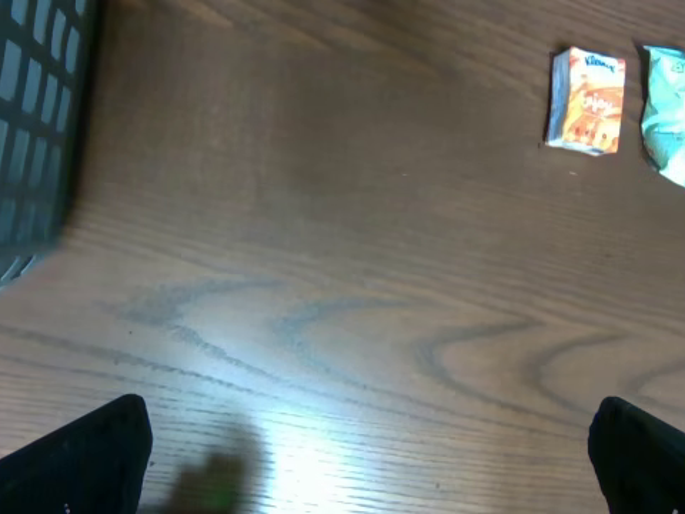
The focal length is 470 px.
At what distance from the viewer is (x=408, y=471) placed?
36.6cm

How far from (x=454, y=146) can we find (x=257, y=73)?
0.160 meters

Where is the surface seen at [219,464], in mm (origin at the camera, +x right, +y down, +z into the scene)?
(-92, 156, 352)

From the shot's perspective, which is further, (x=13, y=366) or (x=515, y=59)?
(x=515, y=59)

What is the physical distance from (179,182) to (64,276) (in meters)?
0.104

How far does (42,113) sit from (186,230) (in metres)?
0.112

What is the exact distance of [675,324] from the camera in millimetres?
387

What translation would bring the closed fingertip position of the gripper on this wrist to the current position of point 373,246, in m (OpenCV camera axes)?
(0.020, -0.042, 0.265)

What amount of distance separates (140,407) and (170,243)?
265 mm

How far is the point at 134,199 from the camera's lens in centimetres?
34.2

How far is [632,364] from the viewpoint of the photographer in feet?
1.258

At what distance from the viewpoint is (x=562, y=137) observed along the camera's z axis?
1.129 feet

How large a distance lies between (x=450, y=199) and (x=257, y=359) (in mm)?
194

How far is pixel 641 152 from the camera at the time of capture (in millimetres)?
380

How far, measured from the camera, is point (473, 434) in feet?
1.217

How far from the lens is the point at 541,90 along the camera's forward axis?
37.0 centimetres

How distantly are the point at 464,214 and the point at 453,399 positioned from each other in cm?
14.8

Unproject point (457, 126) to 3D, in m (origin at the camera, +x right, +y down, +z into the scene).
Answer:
(0.092, -0.104, 0.364)

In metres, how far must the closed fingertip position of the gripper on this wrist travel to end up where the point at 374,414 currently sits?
0.283

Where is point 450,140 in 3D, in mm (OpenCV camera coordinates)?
(86, -92, 364)

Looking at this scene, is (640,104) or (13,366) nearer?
(13,366)

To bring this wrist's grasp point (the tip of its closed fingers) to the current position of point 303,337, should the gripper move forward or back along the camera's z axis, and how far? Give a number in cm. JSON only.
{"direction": "forward", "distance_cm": 26.1}

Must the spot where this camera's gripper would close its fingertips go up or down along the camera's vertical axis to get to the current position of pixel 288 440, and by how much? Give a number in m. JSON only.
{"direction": "down", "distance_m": 0.107}

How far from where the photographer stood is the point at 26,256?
11.51 inches
